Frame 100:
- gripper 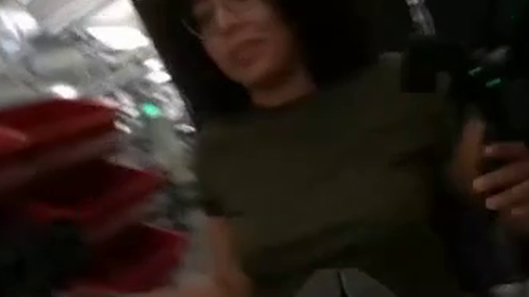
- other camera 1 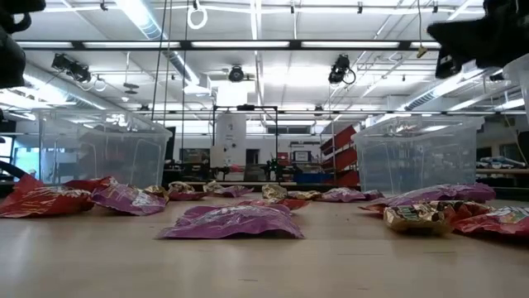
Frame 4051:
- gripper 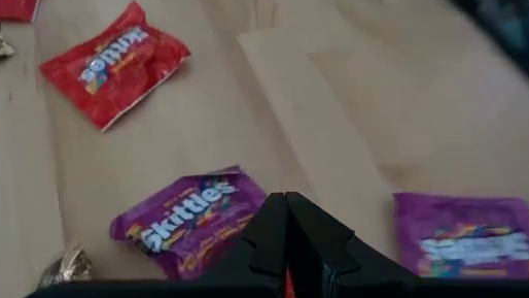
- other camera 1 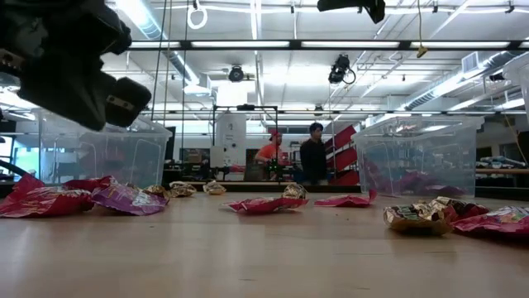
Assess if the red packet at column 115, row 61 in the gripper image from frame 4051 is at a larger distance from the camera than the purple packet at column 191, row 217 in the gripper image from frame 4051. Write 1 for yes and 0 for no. 1
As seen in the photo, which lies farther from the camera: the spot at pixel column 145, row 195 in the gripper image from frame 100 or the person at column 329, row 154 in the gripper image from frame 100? spot at pixel column 145, row 195 in the gripper image from frame 100
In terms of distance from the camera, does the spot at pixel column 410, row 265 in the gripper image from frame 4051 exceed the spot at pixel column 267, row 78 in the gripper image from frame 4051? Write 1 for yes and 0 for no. 0
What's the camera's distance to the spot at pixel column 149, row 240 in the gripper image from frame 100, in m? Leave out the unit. 2.35
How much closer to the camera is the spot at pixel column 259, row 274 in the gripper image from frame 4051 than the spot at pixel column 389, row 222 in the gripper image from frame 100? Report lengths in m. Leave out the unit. 0.59
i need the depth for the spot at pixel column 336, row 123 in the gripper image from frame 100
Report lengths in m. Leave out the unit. 0.68
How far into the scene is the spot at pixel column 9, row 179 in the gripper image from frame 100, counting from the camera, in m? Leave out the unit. 2.09
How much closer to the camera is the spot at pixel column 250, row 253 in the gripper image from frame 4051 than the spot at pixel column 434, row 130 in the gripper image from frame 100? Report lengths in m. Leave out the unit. 0.59
